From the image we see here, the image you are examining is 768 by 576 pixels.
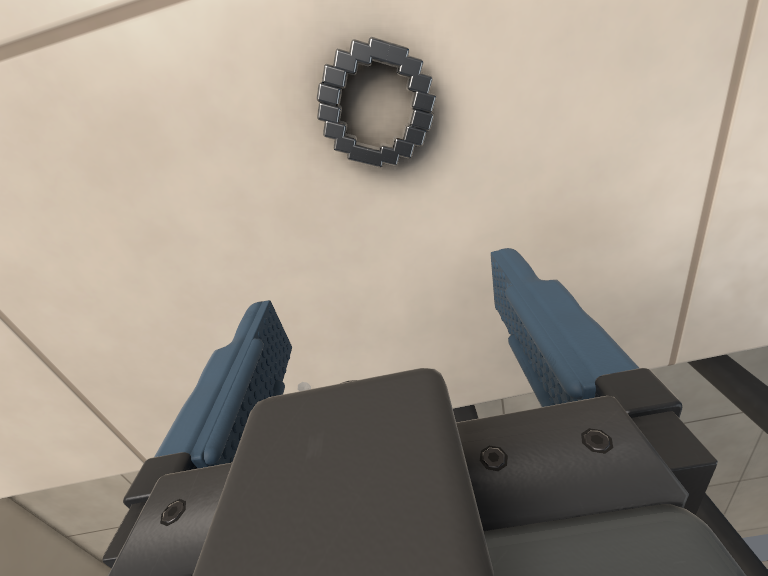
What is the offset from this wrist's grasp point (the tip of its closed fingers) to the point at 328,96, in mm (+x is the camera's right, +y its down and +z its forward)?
(-34, -124, 60)

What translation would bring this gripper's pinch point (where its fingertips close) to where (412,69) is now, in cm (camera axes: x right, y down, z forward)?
(1.7, -13.7, 5.5)

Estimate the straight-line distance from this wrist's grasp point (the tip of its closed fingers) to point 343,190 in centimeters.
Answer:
14.0

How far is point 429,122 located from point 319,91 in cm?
7.1

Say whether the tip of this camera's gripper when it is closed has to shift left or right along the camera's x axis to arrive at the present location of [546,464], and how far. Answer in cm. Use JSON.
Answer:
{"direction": "right", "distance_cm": 2.7}

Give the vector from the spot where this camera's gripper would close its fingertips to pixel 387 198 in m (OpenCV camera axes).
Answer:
(0.002, -0.075, 0.115)

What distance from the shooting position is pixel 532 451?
2.46 inches

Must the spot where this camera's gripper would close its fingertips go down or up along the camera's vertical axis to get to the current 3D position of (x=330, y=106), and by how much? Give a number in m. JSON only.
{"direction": "up", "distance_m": 0.119}

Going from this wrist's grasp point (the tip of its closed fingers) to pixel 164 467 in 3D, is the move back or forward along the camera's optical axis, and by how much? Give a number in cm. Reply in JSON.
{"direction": "back", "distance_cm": 7.0}

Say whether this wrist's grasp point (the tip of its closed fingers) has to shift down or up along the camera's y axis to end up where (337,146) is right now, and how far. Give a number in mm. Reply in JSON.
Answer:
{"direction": "up", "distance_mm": 99}

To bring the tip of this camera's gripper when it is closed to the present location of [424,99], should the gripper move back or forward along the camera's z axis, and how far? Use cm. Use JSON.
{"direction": "forward", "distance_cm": 6.3}

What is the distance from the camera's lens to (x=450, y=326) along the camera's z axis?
1.109 feet

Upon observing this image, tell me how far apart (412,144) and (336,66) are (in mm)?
64

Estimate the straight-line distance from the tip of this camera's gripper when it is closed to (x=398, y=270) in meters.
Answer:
0.149

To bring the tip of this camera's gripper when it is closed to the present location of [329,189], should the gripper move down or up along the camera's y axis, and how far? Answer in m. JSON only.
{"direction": "up", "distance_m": 0.080}

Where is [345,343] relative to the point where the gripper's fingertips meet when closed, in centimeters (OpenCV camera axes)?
(-3.7, 4.7, 18.6)

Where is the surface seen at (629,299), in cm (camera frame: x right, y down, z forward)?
(22.7, 1.1, 33.0)

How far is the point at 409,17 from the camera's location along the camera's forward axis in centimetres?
21.7

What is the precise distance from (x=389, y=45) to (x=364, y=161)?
0.066m

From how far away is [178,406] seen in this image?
1.242 feet
